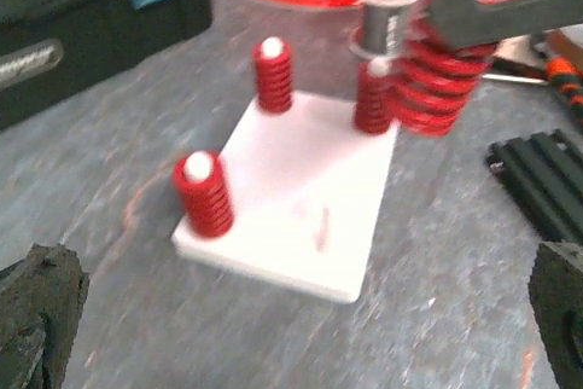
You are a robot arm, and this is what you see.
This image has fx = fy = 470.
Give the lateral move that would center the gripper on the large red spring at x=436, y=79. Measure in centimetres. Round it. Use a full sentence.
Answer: Seen from the wrist camera, the large red spring at x=436, y=79 is offset from the fingertips by 4 centimetres to the right.
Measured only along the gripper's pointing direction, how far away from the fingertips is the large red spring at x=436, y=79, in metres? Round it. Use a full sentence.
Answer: Along the tool axis, the large red spring at x=436, y=79 sits beyond the tool tip by 0.07 metres.
